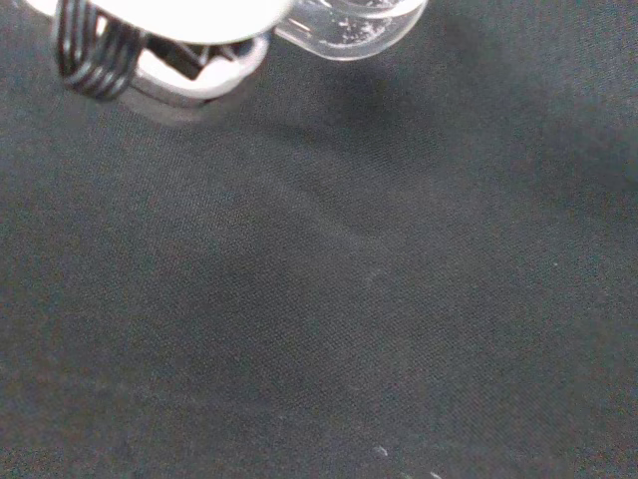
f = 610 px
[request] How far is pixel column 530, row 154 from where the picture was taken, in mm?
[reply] Close to 177 mm.
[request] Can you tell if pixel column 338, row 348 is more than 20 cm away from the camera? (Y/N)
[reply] N.
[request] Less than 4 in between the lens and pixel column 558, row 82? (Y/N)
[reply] N.
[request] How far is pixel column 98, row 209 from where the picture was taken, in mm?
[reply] 153 mm or so.
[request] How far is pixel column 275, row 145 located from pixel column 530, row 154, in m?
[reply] Roughly 0.074 m.
